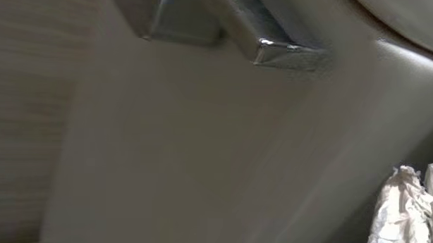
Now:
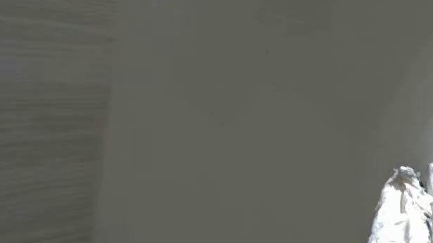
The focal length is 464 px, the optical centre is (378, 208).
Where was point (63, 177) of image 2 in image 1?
[38, 151]
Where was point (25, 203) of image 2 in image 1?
[0, 168]
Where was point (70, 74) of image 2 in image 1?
[52, 68]
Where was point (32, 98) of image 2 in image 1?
[16, 84]
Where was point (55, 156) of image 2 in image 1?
[32, 132]
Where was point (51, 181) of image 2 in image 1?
[26, 153]
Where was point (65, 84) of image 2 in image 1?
[47, 75]
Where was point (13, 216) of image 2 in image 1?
out of view
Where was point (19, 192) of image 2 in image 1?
out of view
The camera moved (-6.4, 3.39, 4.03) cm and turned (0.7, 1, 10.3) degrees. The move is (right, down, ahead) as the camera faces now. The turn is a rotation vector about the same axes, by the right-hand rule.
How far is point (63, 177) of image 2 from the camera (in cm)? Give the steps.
Match in image 1: (38, 151)
Lens distortion: small
With the camera's turn undone = (38, 151) rotated by (-0.7, -1, -10.3) degrees = (21, 219)
Shift in x = 21 - 63 = -42 px
Pixels from centre = 21 - 378 = -357 px
Depth = (focal length × move right - pixels from centre × move ahead) / shift = (464 × (-6.4) - (-357) × 4.03) / (-42) = (-2969.6 - (-1438.71)) / (-42) = -1530.89 / (-42) = 36.4 cm
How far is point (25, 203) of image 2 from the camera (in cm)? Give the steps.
Match in image 1: (0, 168)
Lens distortion: small
With the camera's turn undone = (0, 168) rotated by (-0.7, -1, -10.3) degrees = (-14, 243)
Shift in y = 243 - 203 = 40 px
Pixels from centre = 243 - 208 = 35 px
Depth = (focal length × move down - pixels from centre × move ahead) / shift = (464 × 3.39 - 35 × 4.03) / 40 = (1572.96 - 141.05) / 40 = 1431.91 / 40 = 35.8 cm
